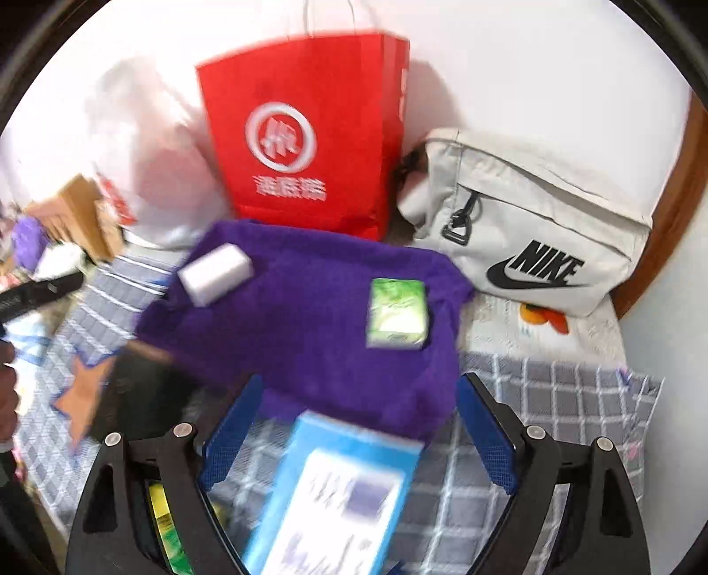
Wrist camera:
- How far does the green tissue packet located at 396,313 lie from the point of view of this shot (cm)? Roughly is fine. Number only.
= 26
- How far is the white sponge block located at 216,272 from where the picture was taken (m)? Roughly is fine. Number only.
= 0.29
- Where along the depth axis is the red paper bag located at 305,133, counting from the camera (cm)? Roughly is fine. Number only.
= 24
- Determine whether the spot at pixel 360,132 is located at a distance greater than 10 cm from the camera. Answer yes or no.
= yes
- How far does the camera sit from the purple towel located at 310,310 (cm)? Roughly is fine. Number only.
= 30
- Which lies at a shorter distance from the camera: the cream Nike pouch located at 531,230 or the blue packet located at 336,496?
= blue packet
